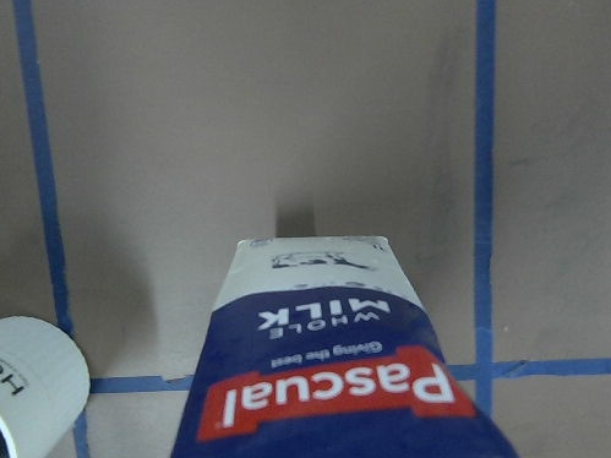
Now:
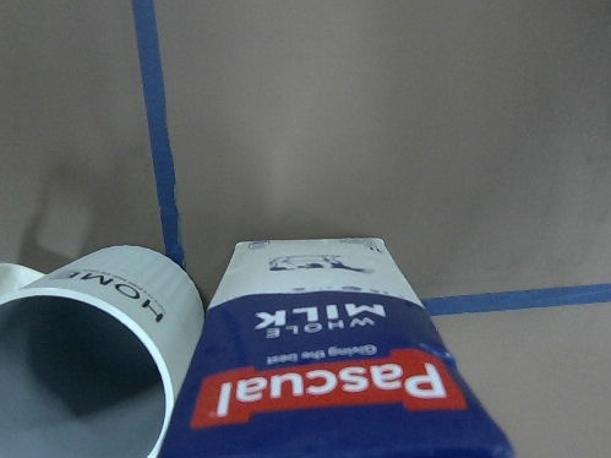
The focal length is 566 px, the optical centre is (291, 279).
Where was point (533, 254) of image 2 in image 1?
hidden
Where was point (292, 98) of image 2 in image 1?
[163, 199]
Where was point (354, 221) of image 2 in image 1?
hidden
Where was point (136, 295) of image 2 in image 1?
out of view
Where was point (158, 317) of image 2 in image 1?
[17, 390]
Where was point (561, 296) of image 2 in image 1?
hidden
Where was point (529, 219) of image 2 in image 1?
hidden
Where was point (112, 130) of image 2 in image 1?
[12, 219]
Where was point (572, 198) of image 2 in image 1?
hidden
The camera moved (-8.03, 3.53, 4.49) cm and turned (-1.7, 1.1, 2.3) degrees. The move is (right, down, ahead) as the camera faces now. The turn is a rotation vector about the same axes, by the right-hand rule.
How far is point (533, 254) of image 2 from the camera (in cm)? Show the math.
Match in image 1: hidden, so can't triangulate
Depth by eye ≈ 29.0 cm
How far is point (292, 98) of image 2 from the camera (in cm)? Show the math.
Match in image 1: (163, 199)
Lens distortion: small
Without the rotation = (163, 199) rotated by (1.7, -1.1, -2.3) degrees = (147, 187)
Parallax in x = 147 - 292 = -145 px
Pixels from centre = 147 - 291 = -144 px
Depth = (focal length × move right - pixels from centre × move ahead) / parallax = (566 × (-8.03) - (-144) × 4.49) / (-145) = (-4544.98 - (-646.56)) / (-145) = -3898.42 / (-145) = 26.9 cm
